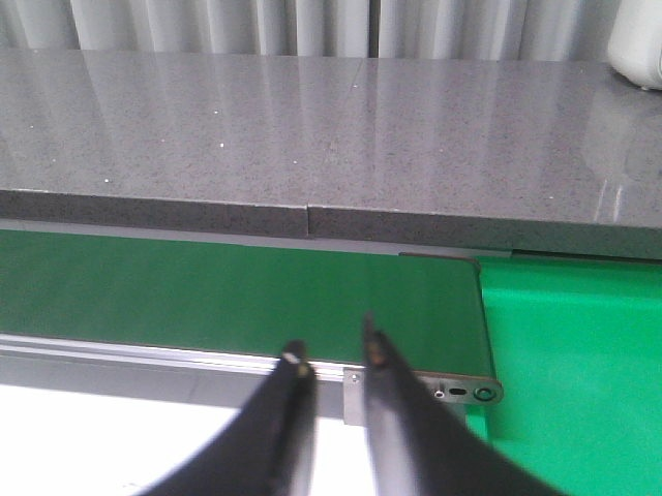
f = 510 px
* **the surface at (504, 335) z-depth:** 51.3 cm
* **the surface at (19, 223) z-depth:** 61.4 cm
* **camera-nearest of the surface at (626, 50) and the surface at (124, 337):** the surface at (124, 337)
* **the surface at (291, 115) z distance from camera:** 79.3 cm
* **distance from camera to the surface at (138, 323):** 43.6 cm
